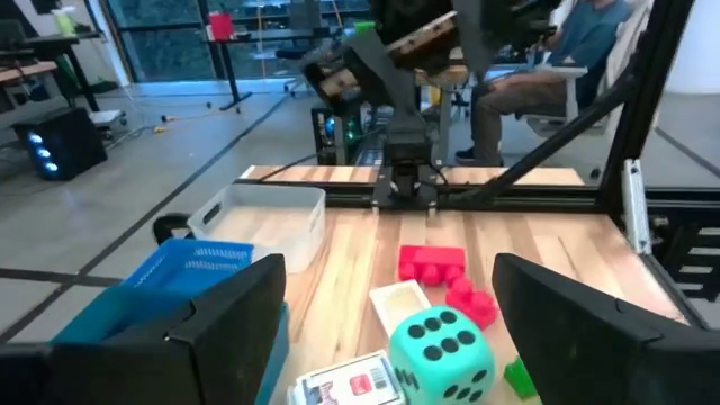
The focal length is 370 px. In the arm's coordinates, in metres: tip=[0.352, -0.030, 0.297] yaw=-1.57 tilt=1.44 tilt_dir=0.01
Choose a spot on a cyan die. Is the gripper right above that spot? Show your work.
Cyan die: at (442, 349)
Going straight down, the gripper lands: below the picture
Error right in the picture ≈ 0.053 m
Error up in the picture ≈ 0.153 m
Picture right, in the arm's axes = (cos(yaw), sin(yaw)) = (cos(-1.57), sin(-1.57)) = (0.001, -1.000)
Picture up, in the arm's axes = (-sin(yaw), cos(yaw)) = (1.000, 0.001)
Move = error right × picture right + error up × picture up = 0.053 × (0.001, -1.000) + 0.153 × (1.000, 0.001) = (0.153, -0.053) m
Goal = tip + move = (0.352, -0.030) + (0.153, -0.053) = (0.505, -0.083) m
Distance to move = √(0.153² + (-0.053)²) = 0.162 m
Lined up (within 0.02 m)? 0.162 ≥ 0.02, so no
